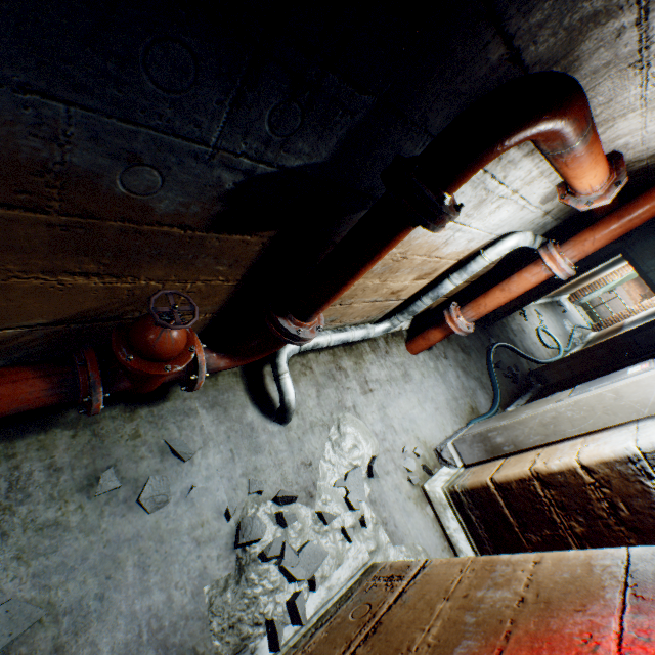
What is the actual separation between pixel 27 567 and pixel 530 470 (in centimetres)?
298

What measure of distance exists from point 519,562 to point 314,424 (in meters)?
1.55

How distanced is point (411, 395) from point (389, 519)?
1.35 metres

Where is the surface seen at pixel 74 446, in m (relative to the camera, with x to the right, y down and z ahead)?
(-1.30, 0.61, 1.68)

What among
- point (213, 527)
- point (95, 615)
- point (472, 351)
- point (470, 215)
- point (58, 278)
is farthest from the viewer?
point (472, 351)

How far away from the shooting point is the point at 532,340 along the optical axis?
290 inches

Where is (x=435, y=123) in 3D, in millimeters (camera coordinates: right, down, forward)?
(414, -784, 1257)

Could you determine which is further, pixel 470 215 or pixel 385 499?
pixel 385 499

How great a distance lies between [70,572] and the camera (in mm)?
1454

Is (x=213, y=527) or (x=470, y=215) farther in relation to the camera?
(x=470, y=215)

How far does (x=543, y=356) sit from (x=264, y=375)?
7051 millimetres

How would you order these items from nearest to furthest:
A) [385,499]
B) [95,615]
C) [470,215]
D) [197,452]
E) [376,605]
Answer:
1. [95,615]
2. [376,605]
3. [197,452]
4. [470,215]
5. [385,499]

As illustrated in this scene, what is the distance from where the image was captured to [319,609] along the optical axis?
1.84 meters

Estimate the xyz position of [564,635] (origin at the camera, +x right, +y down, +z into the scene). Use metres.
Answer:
(0.74, 0.95, 1.02)

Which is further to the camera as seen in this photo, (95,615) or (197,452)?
(197,452)

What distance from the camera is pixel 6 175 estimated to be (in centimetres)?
79

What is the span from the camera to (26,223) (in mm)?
915

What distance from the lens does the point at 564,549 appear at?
234 centimetres

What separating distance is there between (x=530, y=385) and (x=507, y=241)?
431 cm

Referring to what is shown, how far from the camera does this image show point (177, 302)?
1588 mm

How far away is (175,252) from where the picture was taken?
1272 mm

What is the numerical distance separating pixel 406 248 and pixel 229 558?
2149 millimetres

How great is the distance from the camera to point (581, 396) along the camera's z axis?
8.31 ft
